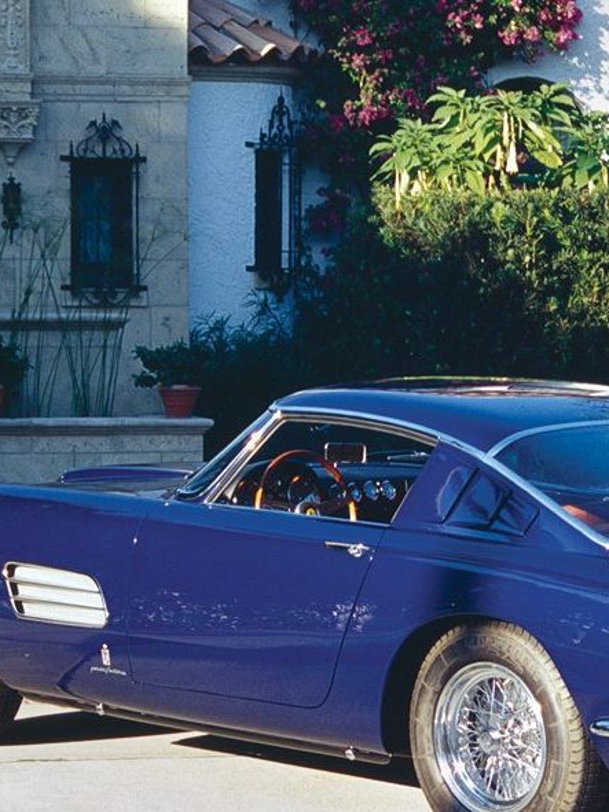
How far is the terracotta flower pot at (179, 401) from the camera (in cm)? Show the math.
Endpoints: (158, 393), (200, 393)
Physical size ≈ 30.8 cm
Size in the image = 200 - 158 = 42 px
Focal length ≈ 2120 px
Distance from the camera = focal length * physical size / size in the image = 2120 * 30.8 / 42 = 1554.7 cm
